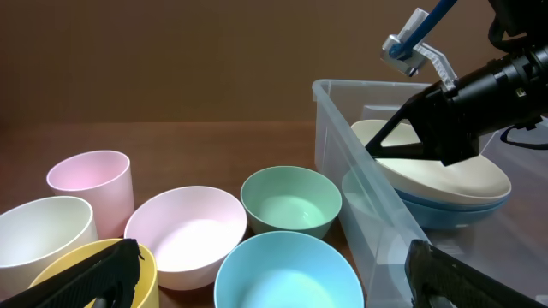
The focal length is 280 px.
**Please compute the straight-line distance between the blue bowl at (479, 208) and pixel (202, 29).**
0.508 m

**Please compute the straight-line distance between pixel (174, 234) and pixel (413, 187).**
0.272 m

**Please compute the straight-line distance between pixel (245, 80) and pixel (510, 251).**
0.499 m

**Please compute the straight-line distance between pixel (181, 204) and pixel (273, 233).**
0.124 m

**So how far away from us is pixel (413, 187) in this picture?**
0.297 m

